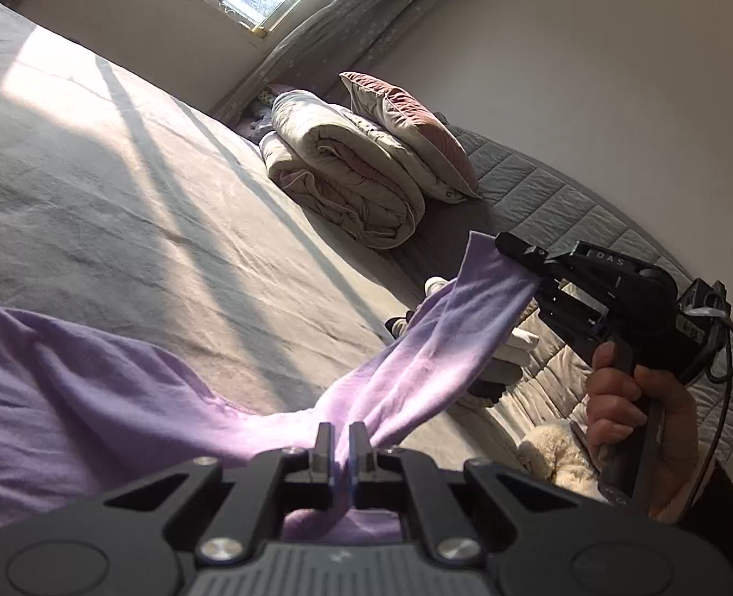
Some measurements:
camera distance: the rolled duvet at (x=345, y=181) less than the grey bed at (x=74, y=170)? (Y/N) N.
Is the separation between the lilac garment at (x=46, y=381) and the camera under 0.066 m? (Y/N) N.
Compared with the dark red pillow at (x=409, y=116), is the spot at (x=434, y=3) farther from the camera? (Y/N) Y.
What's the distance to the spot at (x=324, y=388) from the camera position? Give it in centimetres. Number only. 38.2
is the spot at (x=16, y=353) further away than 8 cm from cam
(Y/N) Y.
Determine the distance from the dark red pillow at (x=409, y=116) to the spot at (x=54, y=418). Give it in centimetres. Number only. 123.8
